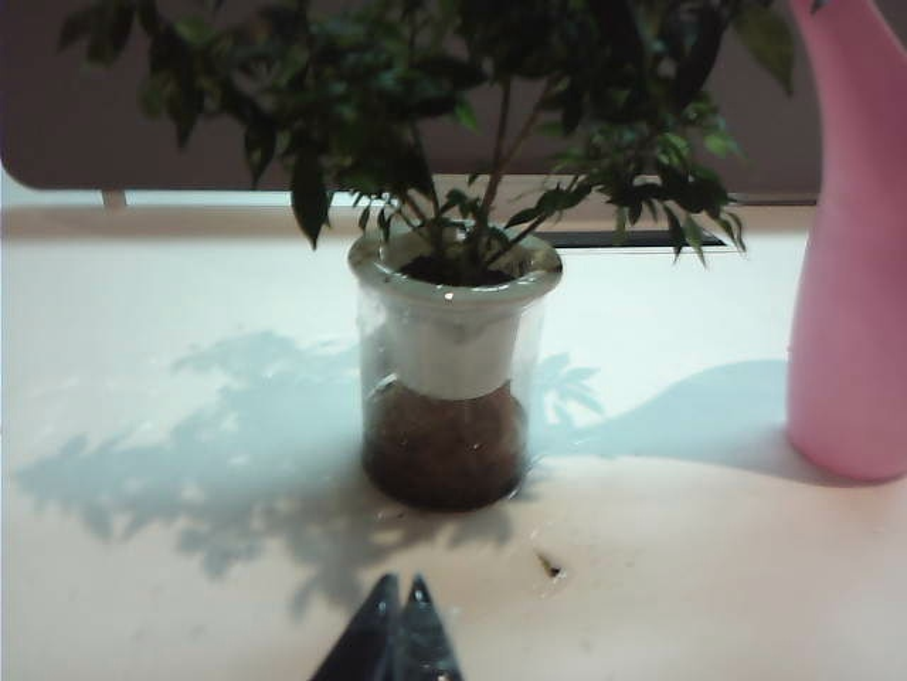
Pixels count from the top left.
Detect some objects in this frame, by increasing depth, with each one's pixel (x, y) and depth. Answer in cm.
1. potted green plant: [449, 318], 30.0 cm
2. pink bottle: [848, 386], 38.0 cm

